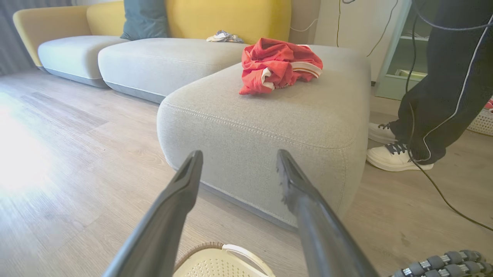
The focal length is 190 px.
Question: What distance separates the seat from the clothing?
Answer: around 5.8 inches

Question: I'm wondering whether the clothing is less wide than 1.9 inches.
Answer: no

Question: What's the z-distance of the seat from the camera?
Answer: around 16.2 inches

